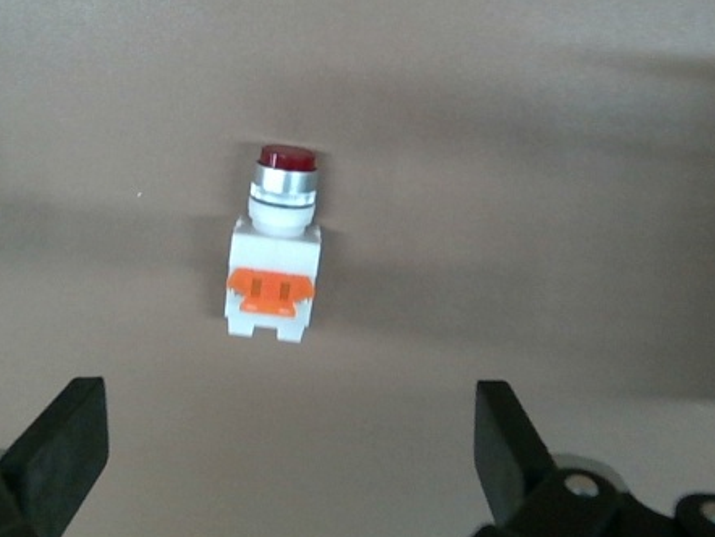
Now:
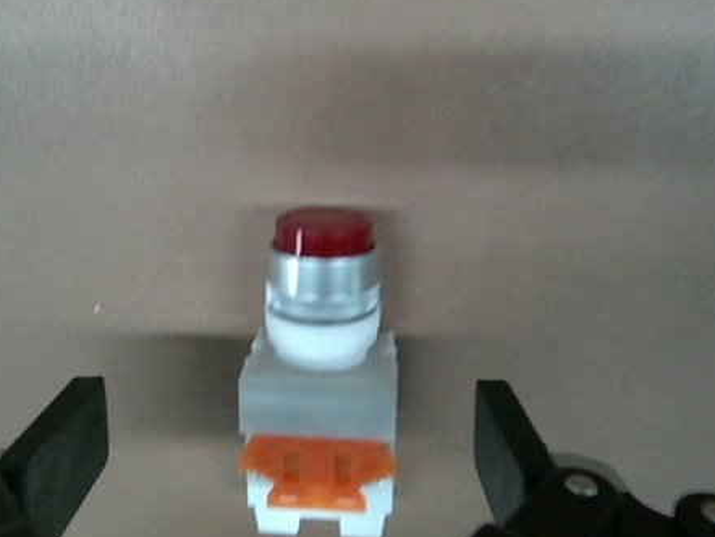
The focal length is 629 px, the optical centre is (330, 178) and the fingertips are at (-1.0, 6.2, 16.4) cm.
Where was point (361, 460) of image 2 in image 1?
[295, 287]
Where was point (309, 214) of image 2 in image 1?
[280, 147]
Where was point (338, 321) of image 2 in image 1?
[291, 206]
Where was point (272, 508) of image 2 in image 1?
[242, 312]
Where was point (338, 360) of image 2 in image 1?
[288, 229]
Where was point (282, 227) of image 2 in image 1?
[265, 151]
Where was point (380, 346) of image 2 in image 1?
[312, 228]
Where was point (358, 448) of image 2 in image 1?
[294, 280]
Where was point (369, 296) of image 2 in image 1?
[310, 196]
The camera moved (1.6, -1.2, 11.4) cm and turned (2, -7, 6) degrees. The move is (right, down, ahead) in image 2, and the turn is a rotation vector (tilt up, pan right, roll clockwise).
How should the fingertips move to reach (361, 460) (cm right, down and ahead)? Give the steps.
Same point in image 1: (295, 287)
Lens distortion: small
Corrected for the turn = (295, 287) rotated by (-2, 7, -6) degrees = (385, 309)
Parallax in y = 309 - 460 = -151 px
Pixels from centre = 309 - 178 = 131 px
Depth = (focal length * move down - pixels from centre * move ahead) / parallax = (629 * (-1.2) - 131 * 11.4) / (-151) = (-754.8 - 1493.4) / (-151) = -2248.2 / (-151) = 14.9 cm
Right of the camera = (x - centre x) * depth / focal length = (361 - 330) * 14.9 / 629 = 0.7 cm
Down from the camera = (y - centre y) * depth / focal length = (460 - 178) * 14.9 / 629 = 6.7 cm
Offset = (right, down, depth) - fingertips = (0.7, 6.7, 14.9) - (-1.0, 6.2, 16.4) = (1.7, 0.5, -1.5) cm
Is that point where the fingertips would close? yes
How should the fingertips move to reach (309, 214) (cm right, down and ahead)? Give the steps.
Same point in image 1: (280, 147)
Lens distortion: small
Corrected for the turn = (280, 147) rotated by (-2, 7, -6) degrees = (355, 170)
Parallax in x = 355 - 309 = 46 px
Pixels from centre = 355 - 330 = 25 px
Depth = (focal length * move right - pixels from centre * move ahead) / parallax = (629 * 1.6 - 25 * 11.4) / 46 = (1006.4 - 285) / 46 = 721.4 / 46 = 15.7 cm
Right of the camera = (x - centre x) * depth / focal length = (309 - 330) * 15.7 / 629 = -0.5 cm
Down from the camera = (y - centre y) * depth / focal length = (214 - 178) * 15.7 / 629 = 0.9 cm
Offset = (right, down, depth) - fingertips = (-0.5, 0.9, 15.7) - (-1.0, 6.2, 16.4) = (0.5, -5.3, -0.7) cm
Is that point where the fingertips would close? no
